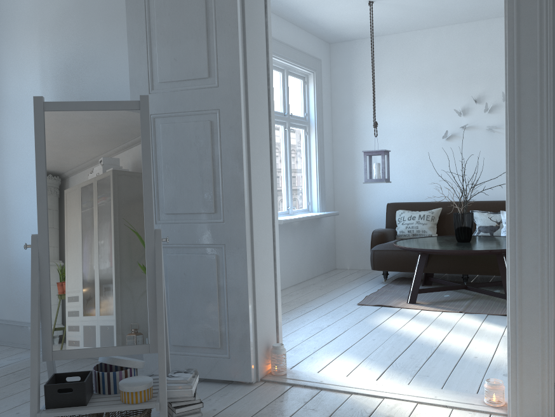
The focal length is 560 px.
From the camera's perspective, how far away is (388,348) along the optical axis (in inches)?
142

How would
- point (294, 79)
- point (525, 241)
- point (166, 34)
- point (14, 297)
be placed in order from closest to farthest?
point (525, 241) < point (166, 34) < point (14, 297) < point (294, 79)

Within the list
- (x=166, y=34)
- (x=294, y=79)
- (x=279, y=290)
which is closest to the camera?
(x=166, y=34)

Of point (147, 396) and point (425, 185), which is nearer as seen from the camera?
point (147, 396)

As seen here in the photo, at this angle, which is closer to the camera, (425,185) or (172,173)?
(172,173)

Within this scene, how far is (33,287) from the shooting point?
239cm

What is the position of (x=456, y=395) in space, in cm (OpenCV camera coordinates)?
(88, 92, 274)

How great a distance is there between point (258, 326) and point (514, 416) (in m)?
1.34

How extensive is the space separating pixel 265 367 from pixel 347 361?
547mm

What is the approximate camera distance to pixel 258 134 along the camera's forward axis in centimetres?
311

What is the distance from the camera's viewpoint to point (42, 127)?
2459mm

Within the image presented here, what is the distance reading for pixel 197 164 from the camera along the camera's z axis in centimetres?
305

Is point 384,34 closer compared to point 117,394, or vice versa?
point 117,394

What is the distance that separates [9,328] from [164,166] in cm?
192

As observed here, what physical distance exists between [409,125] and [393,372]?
4061 millimetres

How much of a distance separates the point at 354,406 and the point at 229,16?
206cm

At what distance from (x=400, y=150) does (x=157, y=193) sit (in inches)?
164

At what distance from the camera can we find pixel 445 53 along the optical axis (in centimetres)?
639

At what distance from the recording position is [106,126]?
8.22 ft

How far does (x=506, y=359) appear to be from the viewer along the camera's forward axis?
330 centimetres

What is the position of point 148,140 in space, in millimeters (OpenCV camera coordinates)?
(-573, -302, 2514)

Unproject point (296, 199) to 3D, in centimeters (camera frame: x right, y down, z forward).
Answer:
(22, -10, 634)

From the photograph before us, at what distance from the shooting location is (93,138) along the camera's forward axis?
8.19 feet
